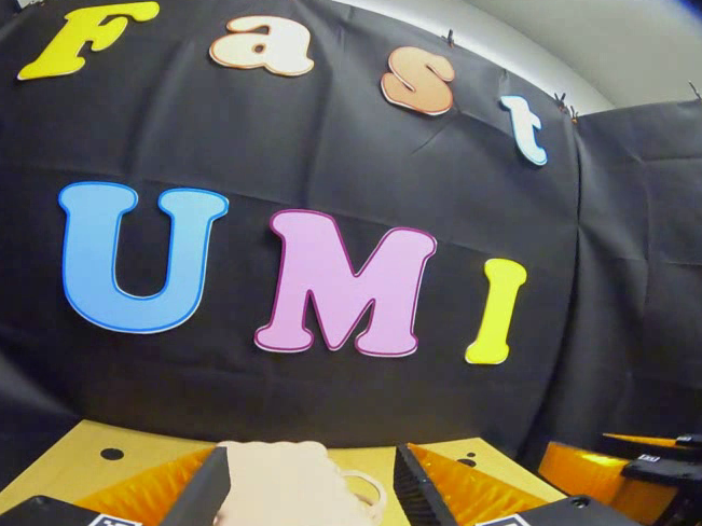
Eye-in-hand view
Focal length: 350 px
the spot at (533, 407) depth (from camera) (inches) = 36.9
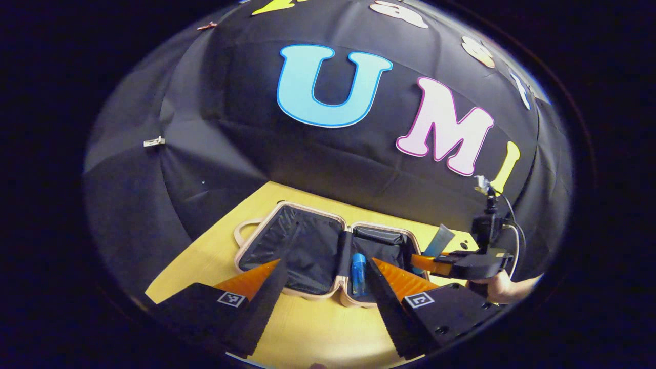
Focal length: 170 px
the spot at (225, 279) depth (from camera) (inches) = 10.9
